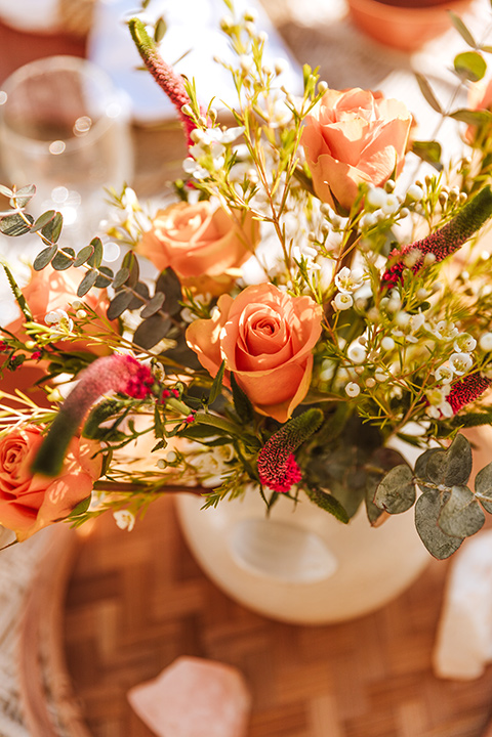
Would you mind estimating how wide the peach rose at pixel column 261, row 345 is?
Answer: About 5.3 cm.
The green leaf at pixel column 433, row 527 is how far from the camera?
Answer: About 43.2 cm.
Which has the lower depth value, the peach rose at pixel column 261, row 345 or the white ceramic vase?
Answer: The peach rose.
